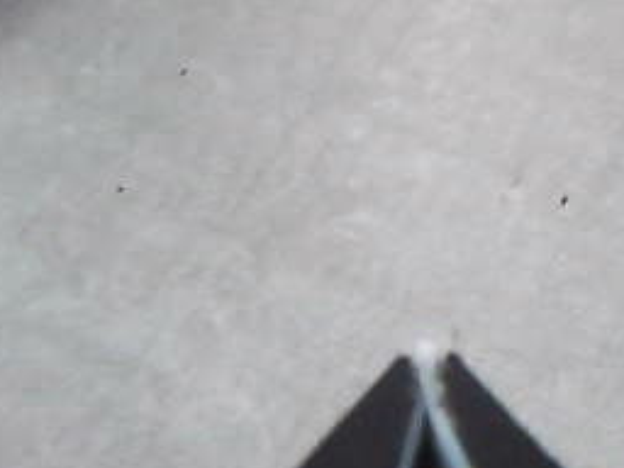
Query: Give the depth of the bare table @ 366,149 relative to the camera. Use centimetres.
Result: Estimated at 52.4cm.
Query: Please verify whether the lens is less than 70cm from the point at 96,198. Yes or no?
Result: Yes.
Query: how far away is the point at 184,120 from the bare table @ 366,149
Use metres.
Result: It's about 0.100m.
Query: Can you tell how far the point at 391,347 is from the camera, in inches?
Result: I'd say 18.7in.
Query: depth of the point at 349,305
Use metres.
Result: Looks like 0.488m.
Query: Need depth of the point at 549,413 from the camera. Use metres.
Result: Maybe 0.442m.
